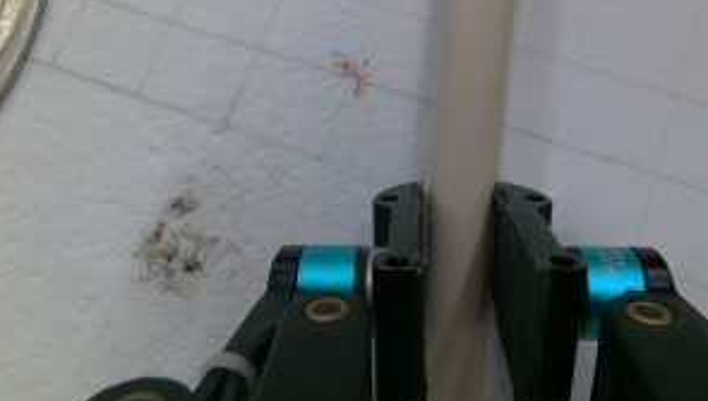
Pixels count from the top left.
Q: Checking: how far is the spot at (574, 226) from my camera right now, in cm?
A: 10.8 cm or so.
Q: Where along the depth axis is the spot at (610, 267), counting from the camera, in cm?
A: Around 7.2 cm.
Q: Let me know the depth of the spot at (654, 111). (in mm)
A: Approximately 110 mm.
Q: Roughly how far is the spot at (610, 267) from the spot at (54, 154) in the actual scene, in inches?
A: approx 4.8 in
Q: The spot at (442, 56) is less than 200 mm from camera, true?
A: Yes.
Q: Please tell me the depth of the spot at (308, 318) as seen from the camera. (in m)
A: The depth is 0.068 m.
